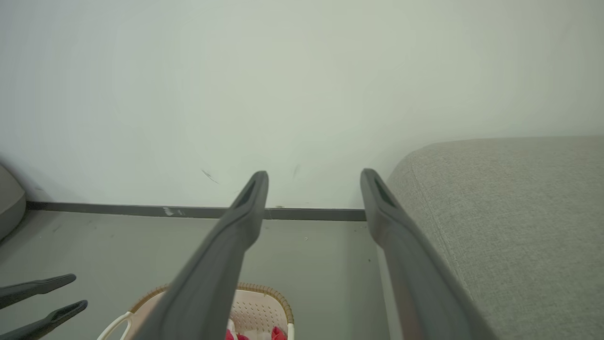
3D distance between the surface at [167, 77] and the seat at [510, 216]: 62.0 cm
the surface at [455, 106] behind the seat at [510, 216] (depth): 23.2 cm
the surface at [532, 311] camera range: 15.9 cm
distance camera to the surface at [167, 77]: 49.9 cm
